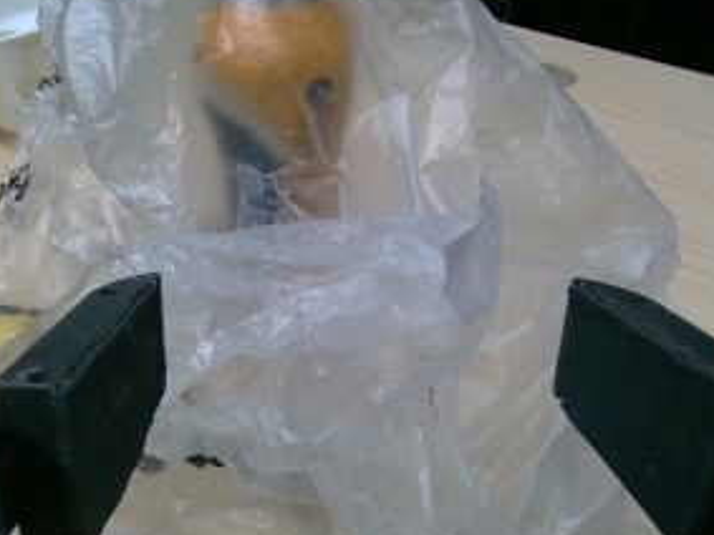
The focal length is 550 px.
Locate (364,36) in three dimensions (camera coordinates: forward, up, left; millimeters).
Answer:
(189, 80, -2)

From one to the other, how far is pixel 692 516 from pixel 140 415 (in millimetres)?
77

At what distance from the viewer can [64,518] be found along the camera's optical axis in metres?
0.063

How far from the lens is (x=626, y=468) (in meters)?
0.085

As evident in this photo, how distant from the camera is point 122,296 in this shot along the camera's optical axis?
0.085 metres

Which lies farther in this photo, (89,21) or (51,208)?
(51,208)

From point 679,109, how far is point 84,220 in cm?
41.8

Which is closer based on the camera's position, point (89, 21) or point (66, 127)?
point (89, 21)

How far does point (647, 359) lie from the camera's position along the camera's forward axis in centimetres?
8.0

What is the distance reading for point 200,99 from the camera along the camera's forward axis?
0.609ft

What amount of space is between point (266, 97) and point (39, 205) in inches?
4.48

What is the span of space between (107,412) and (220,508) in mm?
137

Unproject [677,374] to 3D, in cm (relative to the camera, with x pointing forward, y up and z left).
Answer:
(7.4, -1.4, -4.1)

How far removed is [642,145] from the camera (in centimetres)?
38.5

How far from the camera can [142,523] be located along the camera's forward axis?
18.8 centimetres

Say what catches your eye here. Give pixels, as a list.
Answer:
- bag (329,251)

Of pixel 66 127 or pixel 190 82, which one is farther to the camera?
pixel 66 127

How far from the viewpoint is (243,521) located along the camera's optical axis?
7.45 inches
